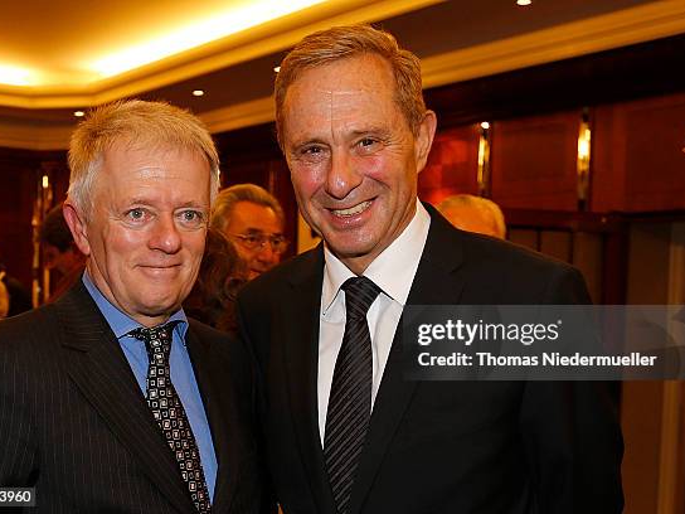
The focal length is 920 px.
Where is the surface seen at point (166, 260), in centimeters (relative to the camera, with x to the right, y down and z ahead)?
(-30, 1, 156)

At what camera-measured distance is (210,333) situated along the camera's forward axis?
1836mm

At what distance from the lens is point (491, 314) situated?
1.67 m

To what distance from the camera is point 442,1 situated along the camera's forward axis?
4900 millimetres

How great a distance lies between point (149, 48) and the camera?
7.73 meters

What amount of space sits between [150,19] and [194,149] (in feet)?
18.6

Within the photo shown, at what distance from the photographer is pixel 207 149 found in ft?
5.29

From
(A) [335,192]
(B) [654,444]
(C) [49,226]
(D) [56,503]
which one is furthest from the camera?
(B) [654,444]

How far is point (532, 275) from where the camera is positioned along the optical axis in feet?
5.36

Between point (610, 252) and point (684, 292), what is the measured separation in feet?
1.49

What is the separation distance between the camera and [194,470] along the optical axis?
59.7 inches

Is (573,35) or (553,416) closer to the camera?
(553,416)

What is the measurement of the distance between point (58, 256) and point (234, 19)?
138 inches

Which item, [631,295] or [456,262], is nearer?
[456,262]

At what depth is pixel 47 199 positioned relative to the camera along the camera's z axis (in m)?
10.2

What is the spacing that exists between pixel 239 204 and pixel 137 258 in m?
2.00

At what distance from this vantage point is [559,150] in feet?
17.6

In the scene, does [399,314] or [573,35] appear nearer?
[399,314]

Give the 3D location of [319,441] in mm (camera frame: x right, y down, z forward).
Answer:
(-41, 322, 1601)

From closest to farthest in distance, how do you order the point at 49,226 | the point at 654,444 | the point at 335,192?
the point at 335,192 → the point at 49,226 → the point at 654,444

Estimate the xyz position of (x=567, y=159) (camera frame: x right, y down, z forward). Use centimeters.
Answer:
(129, -56, 530)

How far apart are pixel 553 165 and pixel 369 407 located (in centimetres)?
406

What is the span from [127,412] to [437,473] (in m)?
0.52
